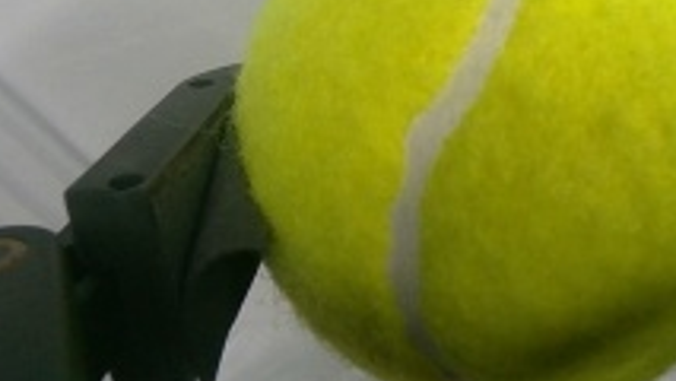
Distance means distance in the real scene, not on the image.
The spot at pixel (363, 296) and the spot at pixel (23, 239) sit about 0.037 m from each other.
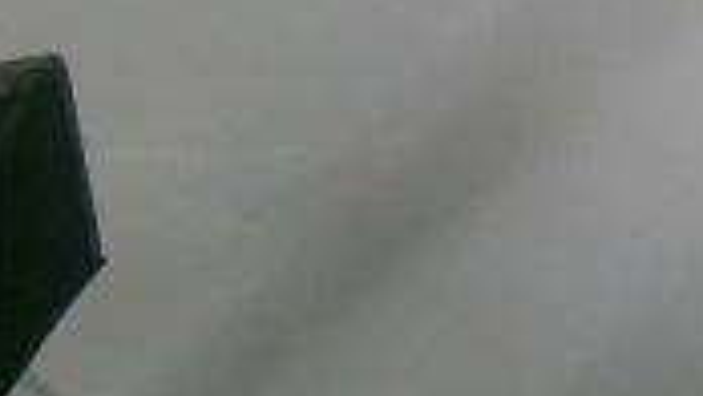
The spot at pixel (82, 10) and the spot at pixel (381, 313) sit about 0.079 m from each other.
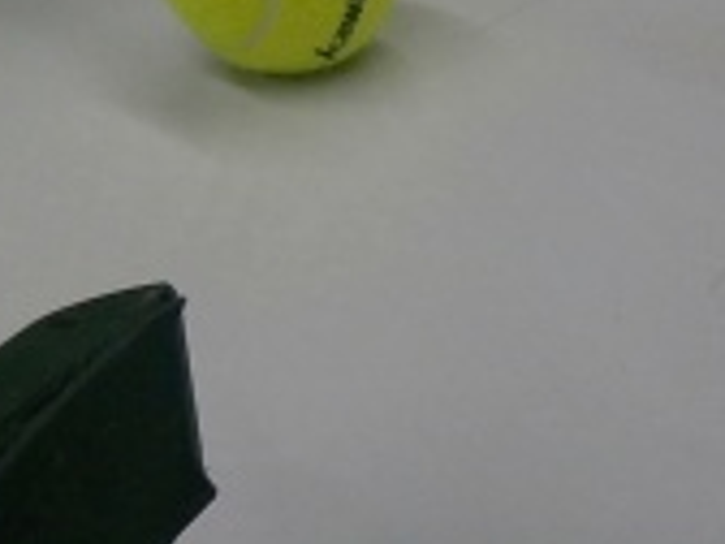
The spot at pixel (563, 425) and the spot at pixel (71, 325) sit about 0.101 m from each other.
